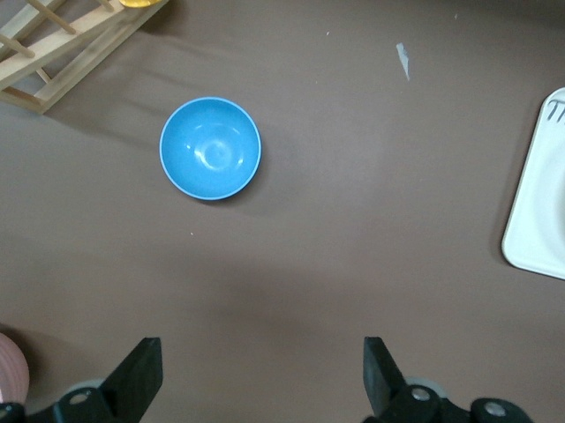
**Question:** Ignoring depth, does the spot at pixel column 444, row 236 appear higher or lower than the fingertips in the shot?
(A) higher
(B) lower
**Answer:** A

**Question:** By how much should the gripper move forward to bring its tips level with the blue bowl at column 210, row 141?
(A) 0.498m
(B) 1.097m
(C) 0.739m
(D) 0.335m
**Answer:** D

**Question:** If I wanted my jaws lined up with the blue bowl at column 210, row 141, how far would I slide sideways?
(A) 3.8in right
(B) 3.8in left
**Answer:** B

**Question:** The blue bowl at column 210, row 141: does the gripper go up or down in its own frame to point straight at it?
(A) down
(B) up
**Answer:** B

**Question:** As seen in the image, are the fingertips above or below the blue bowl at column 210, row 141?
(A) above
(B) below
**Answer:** B

